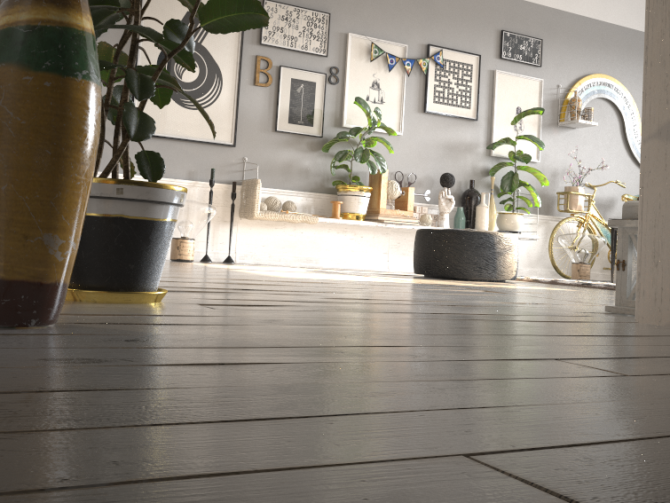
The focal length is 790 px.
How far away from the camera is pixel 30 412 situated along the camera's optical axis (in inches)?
28.5

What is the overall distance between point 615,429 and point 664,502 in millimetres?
236

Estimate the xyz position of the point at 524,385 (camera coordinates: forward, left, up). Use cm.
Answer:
(105, -25, -18)

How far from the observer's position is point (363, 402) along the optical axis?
2.85ft

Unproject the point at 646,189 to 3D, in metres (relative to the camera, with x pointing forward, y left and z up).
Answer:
(2.34, -0.93, 0.19)

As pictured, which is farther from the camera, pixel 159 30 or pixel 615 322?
pixel 159 30

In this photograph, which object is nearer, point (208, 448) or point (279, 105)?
point (208, 448)

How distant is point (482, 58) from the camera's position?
279 inches

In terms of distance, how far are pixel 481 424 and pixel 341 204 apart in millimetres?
5443

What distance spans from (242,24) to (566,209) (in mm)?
5897

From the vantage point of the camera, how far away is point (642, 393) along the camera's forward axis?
105cm

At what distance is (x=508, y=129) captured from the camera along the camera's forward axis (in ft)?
23.7

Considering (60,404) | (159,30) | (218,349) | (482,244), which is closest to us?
(60,404)

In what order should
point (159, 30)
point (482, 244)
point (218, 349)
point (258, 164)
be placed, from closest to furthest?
point (218, 349) < point (482, 244) < point (159, 30) < point (258, 164)

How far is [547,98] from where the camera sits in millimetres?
7470

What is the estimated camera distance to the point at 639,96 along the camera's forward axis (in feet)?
26.4

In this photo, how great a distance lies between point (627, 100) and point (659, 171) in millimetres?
6136

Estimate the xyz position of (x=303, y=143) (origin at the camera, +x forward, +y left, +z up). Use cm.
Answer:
(626, 26, 87)

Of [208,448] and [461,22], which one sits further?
[461,22]

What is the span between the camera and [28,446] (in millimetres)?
611

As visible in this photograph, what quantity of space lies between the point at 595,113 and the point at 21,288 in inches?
289

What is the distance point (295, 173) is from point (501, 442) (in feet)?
18.3

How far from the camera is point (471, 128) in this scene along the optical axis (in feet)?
23.1
